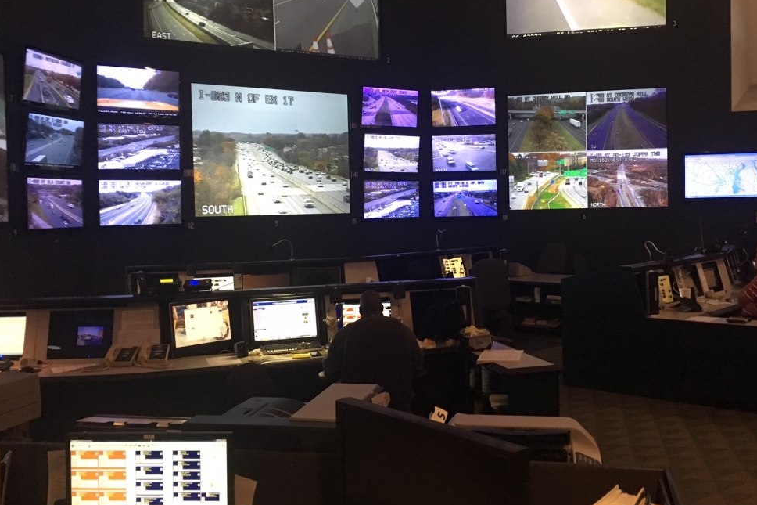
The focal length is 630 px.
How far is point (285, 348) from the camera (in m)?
4.598
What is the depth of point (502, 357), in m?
4.508
